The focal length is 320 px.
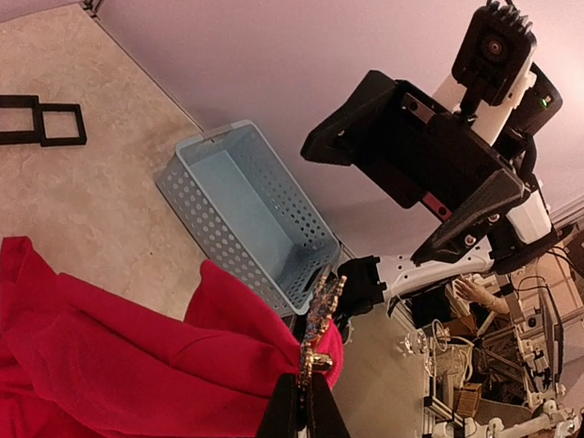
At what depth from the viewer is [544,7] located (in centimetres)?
36.2

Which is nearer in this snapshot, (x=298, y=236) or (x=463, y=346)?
(x=298, y=236)

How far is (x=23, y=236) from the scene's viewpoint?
10.68 inches

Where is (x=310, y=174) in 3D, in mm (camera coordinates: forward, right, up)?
(663, 38, 90)

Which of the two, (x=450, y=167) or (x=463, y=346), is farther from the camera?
(x=463, y=346)

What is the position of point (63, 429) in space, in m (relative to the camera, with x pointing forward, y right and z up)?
(0.207, -0.209, -0.193)

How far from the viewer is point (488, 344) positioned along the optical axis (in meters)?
2.941

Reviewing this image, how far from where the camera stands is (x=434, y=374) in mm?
845

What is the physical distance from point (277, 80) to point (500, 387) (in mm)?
3643

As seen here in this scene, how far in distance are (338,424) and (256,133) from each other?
55.5 centimetres

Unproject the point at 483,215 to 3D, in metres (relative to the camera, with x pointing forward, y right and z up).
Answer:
(0.146, 0.096, 0.001)

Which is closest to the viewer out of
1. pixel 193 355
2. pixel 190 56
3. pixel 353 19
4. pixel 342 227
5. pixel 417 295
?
pixel 193 355

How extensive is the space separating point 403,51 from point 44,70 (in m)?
0.585

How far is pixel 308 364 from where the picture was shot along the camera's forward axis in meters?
0.086

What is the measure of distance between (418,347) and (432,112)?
766 mm

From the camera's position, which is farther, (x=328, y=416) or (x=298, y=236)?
(x=298, y=236)

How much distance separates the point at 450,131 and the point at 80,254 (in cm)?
39.0

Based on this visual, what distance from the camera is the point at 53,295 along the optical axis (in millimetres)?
273

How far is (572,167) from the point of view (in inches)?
20.02

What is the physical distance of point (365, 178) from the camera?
25.15 inches

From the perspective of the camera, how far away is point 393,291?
49.8 centimetres

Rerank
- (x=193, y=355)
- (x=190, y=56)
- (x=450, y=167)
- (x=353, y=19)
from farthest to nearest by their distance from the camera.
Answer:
(x=190, y=56), (x=353, y=19), (x=450, y=167), (x=193, y=355)

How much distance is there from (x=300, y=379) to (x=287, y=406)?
12mm
